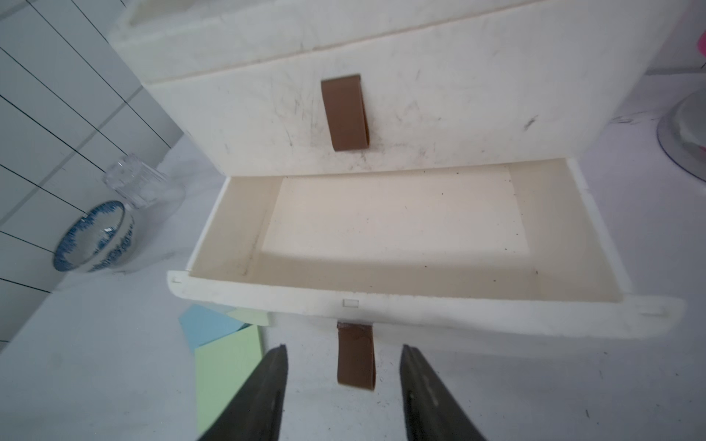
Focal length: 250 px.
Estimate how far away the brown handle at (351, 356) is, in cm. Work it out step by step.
Actual size ≈ 2.1 cm
Edge pixels: (338, 356), (374, 356)
Apparent size = 374 − 338 = 36 px
Distance = focal length × actual size ÷ apparent size = 250 × 2.1 ÷ 36 = 14.6 cm
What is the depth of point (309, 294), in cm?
13.4
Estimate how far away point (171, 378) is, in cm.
28.9
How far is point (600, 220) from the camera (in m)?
0.12
